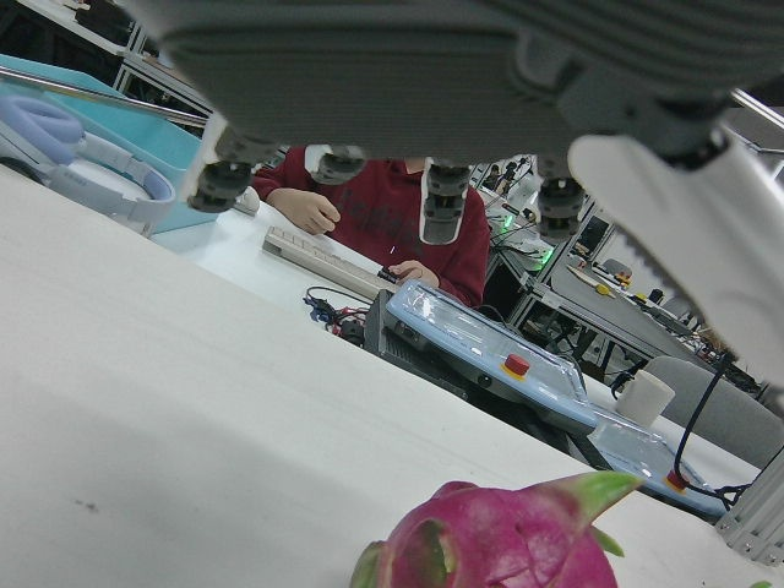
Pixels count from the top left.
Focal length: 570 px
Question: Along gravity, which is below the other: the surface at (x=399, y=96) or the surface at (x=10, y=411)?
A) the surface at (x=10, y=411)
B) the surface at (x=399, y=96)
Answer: A)

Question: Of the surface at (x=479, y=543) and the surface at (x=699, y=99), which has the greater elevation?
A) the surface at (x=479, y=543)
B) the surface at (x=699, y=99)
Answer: B)

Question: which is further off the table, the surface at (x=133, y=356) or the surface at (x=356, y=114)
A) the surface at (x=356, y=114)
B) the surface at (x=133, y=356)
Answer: A)

